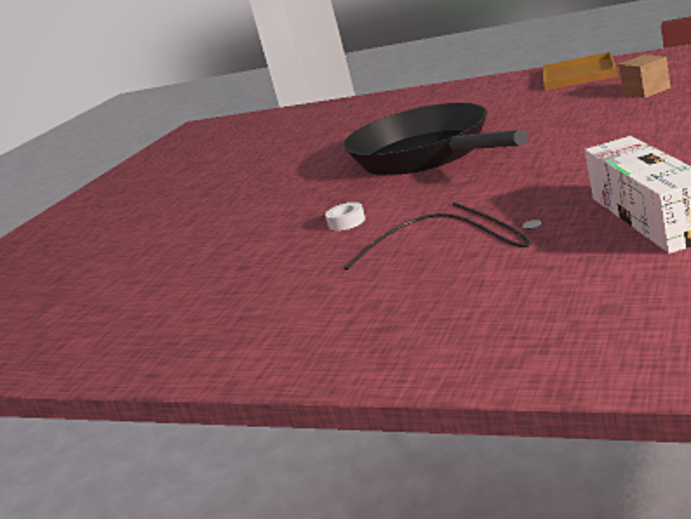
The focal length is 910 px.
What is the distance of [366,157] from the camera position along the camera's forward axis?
1.417 metres

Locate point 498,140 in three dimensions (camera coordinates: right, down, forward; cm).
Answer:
(21.1, -16.5, 125.9)

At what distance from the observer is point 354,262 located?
3.758 feet

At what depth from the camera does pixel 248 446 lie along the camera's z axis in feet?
6.922

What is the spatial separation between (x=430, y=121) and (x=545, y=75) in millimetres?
268

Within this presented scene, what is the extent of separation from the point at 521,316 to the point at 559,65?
0.965 m

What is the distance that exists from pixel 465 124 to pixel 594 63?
362 millimetres

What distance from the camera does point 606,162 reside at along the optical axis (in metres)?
1.060

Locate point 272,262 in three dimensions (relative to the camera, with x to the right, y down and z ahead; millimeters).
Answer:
(-98, 3, 1222)

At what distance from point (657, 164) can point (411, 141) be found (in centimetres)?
59.3

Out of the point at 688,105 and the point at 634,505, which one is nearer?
the point at 688,105

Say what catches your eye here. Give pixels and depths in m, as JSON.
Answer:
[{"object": "block", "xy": [644, 75], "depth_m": 1.452}, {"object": "tray", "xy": [578, 70], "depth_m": 1.706}, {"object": "box", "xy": [655, 194], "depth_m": 0.950}]

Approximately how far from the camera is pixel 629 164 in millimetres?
1036

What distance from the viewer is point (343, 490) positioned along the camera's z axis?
187.9 cm

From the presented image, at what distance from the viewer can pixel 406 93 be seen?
190.0 cm

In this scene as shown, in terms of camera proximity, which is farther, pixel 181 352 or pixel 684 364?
pixel 181 352

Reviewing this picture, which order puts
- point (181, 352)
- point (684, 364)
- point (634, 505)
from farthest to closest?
point (634, 505)
point (181, 352)
point (684, 364)

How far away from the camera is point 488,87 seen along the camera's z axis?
69.65 inches
